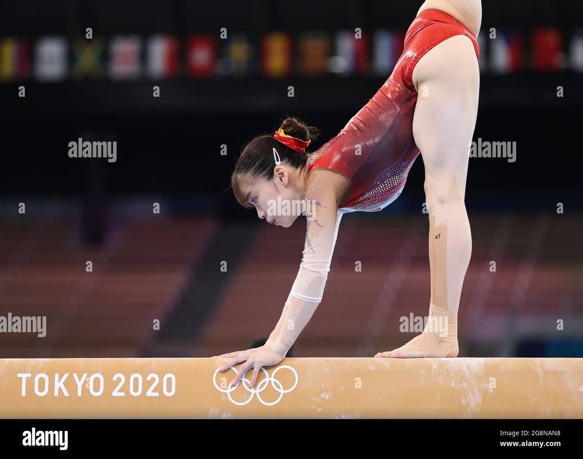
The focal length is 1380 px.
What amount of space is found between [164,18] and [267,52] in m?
1.97

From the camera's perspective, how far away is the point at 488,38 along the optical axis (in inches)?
647

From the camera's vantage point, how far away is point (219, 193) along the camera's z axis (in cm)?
2147

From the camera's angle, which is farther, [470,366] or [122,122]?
[122,122]

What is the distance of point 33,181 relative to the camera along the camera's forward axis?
21953 millimetres

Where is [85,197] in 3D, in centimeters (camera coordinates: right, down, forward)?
(-321, -51, 2145)

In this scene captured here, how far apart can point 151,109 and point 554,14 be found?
5.39m

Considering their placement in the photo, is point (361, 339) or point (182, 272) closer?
point (361, 339)

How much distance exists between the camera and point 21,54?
17656 millimetres

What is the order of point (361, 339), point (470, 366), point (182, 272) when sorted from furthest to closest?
point (182, 272) > point (361, 339) > point (470, 366)

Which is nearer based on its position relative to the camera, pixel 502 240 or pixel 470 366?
pixel 470 366

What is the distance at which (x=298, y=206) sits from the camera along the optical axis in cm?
532

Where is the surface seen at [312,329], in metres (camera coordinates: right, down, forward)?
(0.26, 1.21, 16.66)

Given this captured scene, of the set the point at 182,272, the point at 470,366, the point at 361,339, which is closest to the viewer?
the point at 470,366

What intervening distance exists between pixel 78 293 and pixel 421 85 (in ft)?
47.4

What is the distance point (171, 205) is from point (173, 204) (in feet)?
0.12

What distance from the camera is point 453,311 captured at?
4898 millimetres

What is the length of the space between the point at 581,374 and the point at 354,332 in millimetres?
12010

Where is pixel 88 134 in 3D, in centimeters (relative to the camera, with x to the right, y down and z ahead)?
(-295, -138, 1998)

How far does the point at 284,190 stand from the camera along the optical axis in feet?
17.3

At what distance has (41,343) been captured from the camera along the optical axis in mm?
17156

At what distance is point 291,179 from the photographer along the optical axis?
532cm

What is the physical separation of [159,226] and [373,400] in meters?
18.0
